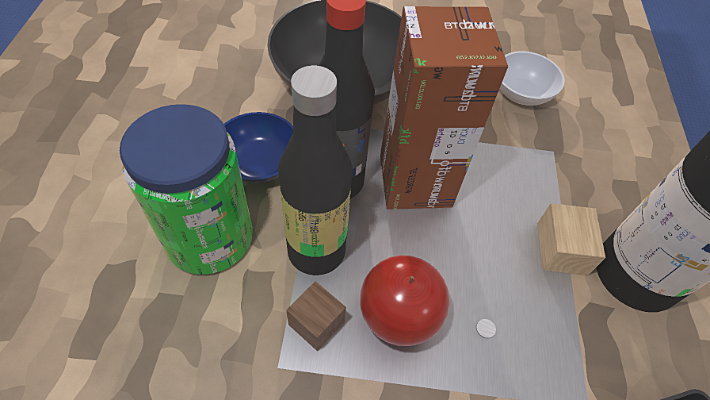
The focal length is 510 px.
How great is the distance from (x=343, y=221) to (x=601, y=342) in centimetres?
27.6

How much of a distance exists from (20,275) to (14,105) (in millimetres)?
236

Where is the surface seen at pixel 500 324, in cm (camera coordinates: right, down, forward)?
(14.1, 12.0, 49.0)

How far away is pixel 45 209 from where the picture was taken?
533 mm

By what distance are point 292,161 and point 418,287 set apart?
0.150m

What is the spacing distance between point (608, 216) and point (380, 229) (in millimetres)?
258

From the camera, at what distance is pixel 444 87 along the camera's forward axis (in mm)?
409

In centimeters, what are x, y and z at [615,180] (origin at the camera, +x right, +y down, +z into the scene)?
(30.7, -2.3, 59.8)

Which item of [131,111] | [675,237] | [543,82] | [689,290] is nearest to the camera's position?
[675,237]

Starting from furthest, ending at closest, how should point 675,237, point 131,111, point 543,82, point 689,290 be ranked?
point 543,82 > point 131,111 > point 689,290 > point 675,237

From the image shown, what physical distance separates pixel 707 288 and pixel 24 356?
66.3 cm

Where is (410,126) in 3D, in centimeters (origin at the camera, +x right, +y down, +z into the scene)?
(4.8, -6.4, 44.5)

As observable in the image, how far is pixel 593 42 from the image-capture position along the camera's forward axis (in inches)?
29.08

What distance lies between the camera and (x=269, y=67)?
671 mm

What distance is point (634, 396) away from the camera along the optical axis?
45.9 centimetres

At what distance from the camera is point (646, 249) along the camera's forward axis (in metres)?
0.453

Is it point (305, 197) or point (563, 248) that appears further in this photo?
point (563, 248)

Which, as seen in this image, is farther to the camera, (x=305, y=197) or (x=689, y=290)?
(x=689, y=290)

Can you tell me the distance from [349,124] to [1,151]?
16.11 inches

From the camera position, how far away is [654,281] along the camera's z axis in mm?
464

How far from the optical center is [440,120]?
1.447 feet

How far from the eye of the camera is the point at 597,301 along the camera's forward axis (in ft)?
1.671
